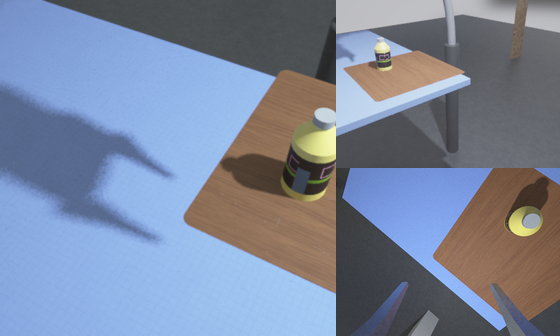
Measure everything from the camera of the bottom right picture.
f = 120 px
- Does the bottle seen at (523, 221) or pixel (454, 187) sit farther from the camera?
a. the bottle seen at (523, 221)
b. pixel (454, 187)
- b
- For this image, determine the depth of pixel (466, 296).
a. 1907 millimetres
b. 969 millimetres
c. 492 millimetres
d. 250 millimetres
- c
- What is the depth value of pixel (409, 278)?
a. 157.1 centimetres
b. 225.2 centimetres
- a
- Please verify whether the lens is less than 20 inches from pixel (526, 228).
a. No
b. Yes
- b
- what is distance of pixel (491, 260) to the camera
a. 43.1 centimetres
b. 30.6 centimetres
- a
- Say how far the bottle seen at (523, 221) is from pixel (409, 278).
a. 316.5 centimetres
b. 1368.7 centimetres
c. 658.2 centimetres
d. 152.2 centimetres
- d
